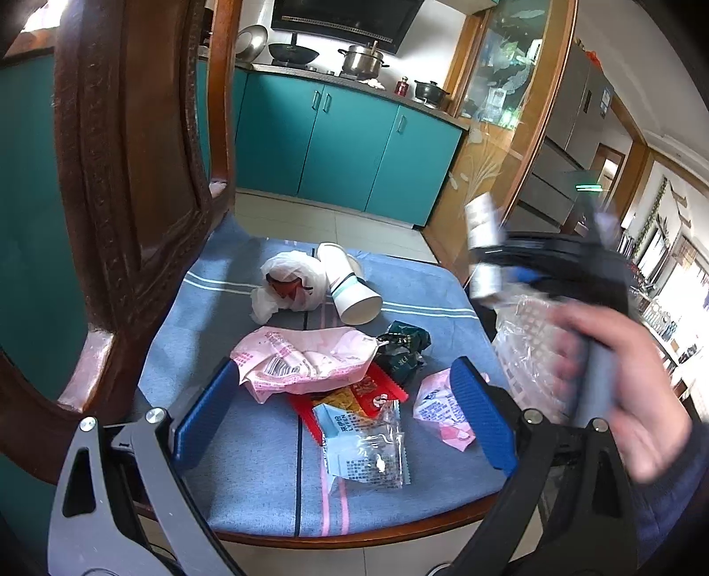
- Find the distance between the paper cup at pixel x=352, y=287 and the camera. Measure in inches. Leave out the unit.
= 11.8
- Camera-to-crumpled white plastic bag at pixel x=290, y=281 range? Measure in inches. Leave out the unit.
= 11.2
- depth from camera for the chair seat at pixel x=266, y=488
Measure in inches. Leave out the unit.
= 6.3
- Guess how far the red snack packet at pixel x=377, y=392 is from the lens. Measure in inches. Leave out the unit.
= 9.0
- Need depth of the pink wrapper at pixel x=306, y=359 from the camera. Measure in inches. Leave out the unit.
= 7.5
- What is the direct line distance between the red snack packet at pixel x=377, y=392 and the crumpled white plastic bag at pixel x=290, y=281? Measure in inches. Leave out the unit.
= 5.7
